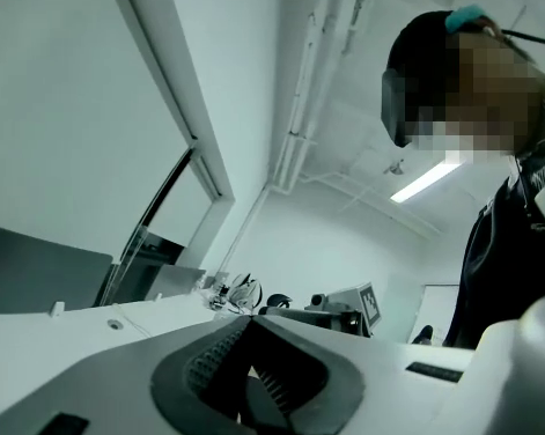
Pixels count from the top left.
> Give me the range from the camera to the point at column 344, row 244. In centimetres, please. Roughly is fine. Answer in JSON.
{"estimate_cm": 315}
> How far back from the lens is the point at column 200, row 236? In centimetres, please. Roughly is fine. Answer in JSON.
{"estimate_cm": 162}
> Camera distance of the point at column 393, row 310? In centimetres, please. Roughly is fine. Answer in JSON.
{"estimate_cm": 287}
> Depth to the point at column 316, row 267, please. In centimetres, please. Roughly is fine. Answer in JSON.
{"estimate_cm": 296}
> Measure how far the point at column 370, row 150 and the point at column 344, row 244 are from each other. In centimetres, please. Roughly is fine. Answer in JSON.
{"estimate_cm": 166}
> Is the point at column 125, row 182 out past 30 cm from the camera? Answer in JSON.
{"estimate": true}
